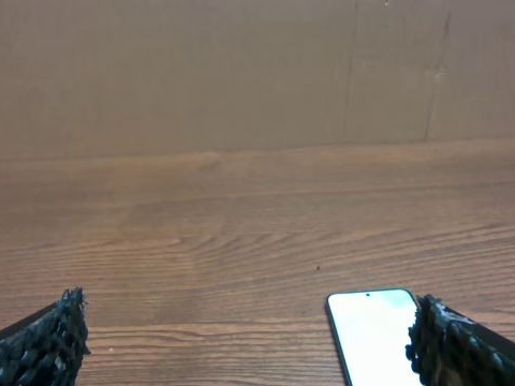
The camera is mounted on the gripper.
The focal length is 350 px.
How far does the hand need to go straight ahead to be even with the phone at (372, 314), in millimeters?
146
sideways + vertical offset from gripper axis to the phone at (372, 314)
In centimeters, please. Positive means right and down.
+10.1, +14.6
